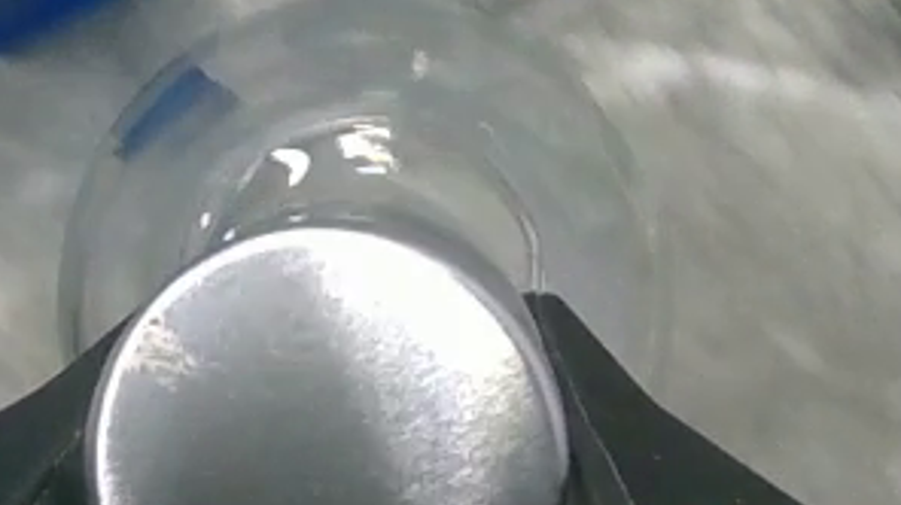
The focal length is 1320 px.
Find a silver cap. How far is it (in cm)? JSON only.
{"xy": [327, 415], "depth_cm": 9.4}
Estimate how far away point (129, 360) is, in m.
0.09
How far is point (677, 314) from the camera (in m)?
0.33
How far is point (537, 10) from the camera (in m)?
0.34
